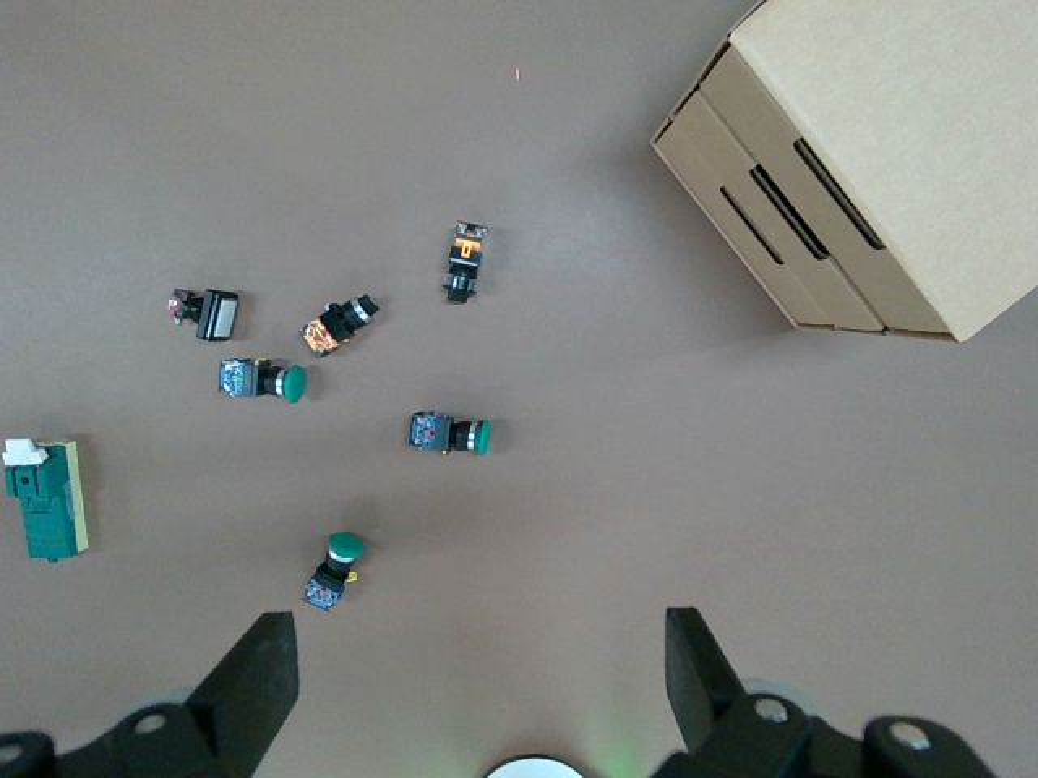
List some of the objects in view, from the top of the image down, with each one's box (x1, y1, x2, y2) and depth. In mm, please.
1. beige drawer cabinet: [652, 0, 1038, 340]; 381 mm
2. small toy figure: [443, 222, 488, 303]; 603 mm
3. small toy figure: [169, 289, 238, 342]; 616 mm
4. small toy figure: [300, 295, 380, 357]; 623 mm
5. small toy figure: [219, 358, 307, 404]; 626 mm
6. small toy figure: [409, 410, 491, 455]; 634 mm
7. small toy figure: [3, 439, 89, 562]; 631 mm
8. small toy figure: [303, 532, 365, 611]; 654 mm

